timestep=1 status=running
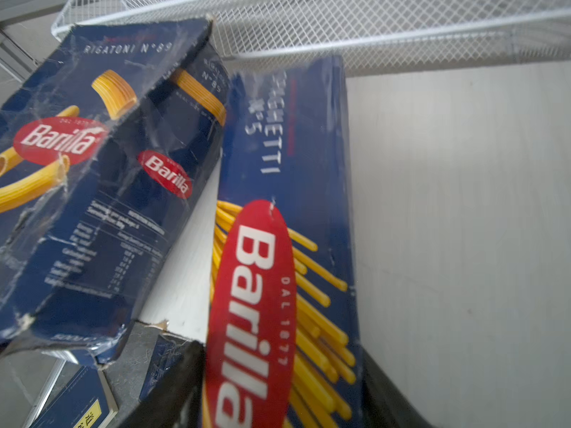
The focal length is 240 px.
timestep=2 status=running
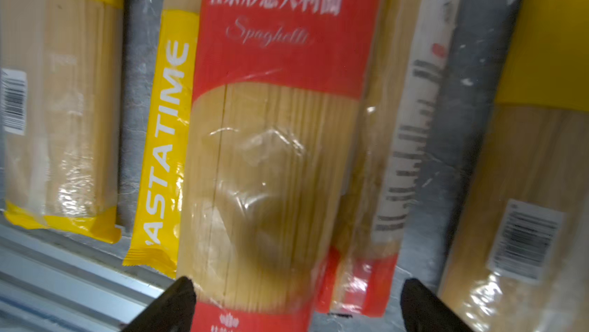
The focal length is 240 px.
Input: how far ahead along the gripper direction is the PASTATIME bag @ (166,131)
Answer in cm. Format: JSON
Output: {"estimate_cm": 6.7}
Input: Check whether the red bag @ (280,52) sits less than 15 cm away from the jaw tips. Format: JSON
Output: {"estimate": true}
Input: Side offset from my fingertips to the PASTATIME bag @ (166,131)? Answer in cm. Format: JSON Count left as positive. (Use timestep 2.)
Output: {"left_cm": 7.5}
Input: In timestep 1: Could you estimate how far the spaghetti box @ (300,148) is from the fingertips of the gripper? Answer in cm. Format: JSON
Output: {"estimate_cm": 7.4}
